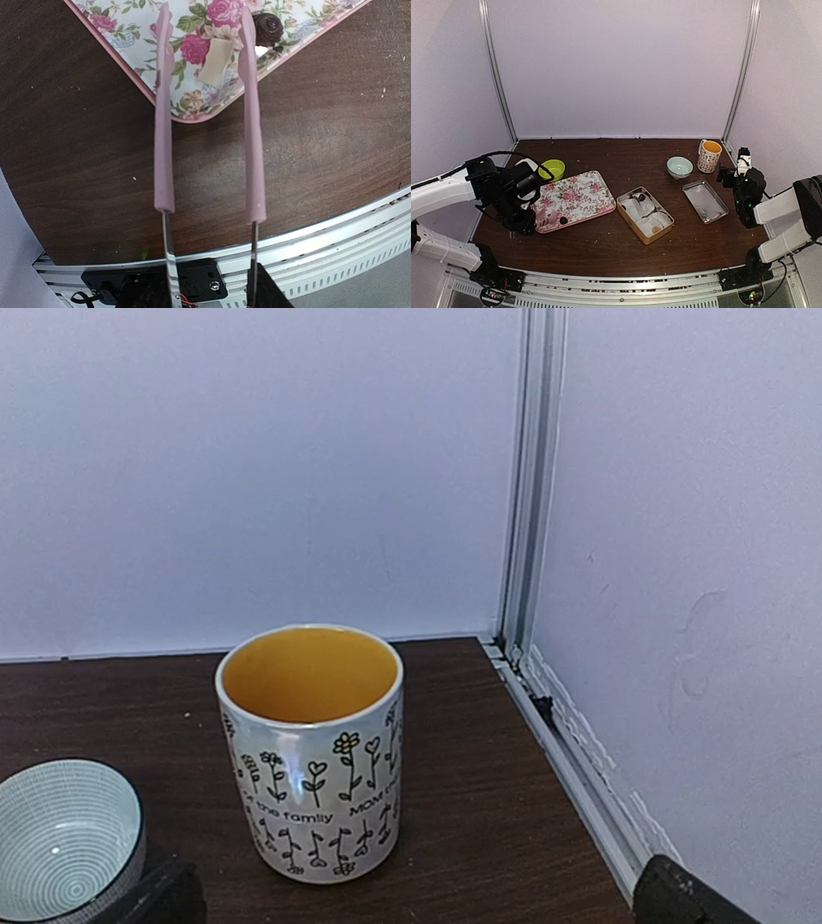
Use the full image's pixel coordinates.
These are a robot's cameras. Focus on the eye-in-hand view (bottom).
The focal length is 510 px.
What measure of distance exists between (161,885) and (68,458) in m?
0.455

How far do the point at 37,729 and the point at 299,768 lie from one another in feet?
0.999

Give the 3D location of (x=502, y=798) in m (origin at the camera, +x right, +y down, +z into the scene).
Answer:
(0.060, 0.120, 0.317)

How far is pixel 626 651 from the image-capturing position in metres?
0.360

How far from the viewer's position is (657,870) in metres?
0.083

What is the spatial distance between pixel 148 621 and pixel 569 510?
41.7 centimetres

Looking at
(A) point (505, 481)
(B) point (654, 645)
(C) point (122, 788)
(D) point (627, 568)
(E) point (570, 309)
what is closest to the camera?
(C) point (122, 788)

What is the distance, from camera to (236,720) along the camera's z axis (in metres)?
0.204

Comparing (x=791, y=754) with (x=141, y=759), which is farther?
(x=141, y=759)

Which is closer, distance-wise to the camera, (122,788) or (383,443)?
(122,788)

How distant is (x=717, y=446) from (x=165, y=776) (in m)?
0.414

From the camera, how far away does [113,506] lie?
0.414m

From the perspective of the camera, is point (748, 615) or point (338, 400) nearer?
point (748, 615)

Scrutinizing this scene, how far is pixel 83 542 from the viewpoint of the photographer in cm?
42.2

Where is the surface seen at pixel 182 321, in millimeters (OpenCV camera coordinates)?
(-196, -253, 358)

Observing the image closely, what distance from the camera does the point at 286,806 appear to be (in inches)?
8.49

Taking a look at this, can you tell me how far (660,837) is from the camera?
1.015ft

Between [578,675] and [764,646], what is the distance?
215mm

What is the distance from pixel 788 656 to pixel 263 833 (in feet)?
0.927

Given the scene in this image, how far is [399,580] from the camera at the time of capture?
19.78 inches

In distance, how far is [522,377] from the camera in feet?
1.402

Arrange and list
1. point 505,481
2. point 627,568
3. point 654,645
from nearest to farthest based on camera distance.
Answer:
point 654,645 → point 627,568 → point 505,481

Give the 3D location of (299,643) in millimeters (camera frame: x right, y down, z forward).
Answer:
(-59, 15, 266)
